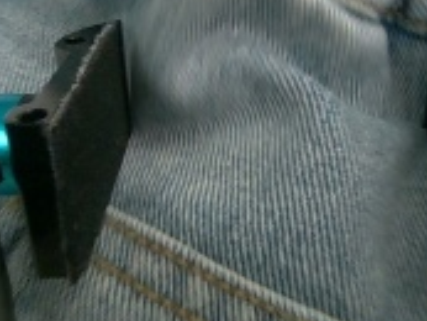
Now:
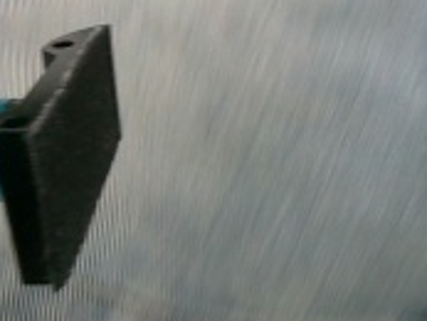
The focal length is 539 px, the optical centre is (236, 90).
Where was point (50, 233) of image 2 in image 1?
on the gripper
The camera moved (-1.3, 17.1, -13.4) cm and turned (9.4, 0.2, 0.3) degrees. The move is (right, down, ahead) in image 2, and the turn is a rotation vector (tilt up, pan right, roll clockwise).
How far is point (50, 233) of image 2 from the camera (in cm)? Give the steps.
Same point in image 1: it moves with the camera, so can't triangulate
Depth by eye ≈ 7.9 cm
